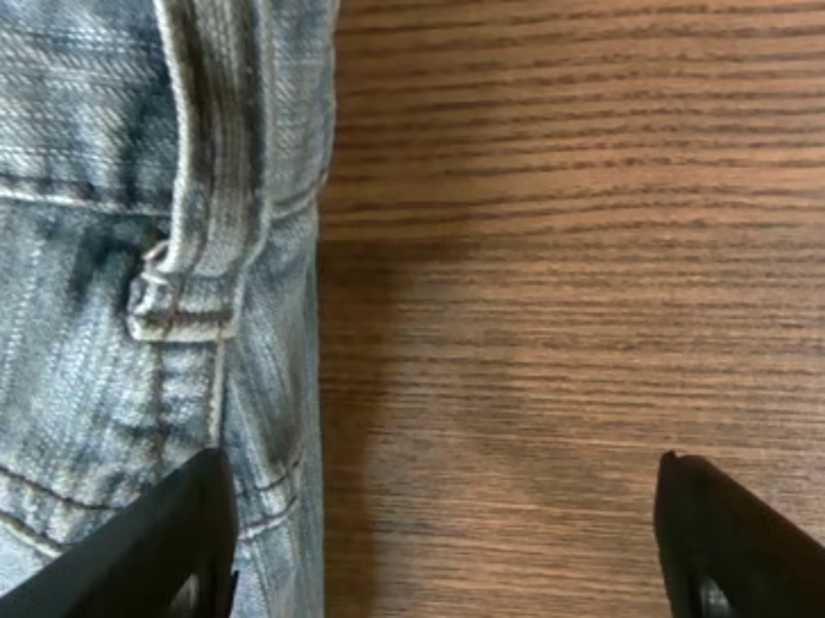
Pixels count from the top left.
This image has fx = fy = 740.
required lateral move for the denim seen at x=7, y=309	left
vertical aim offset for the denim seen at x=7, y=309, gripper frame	up 0.5 cm
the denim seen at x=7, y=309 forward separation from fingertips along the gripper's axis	3.4 cm
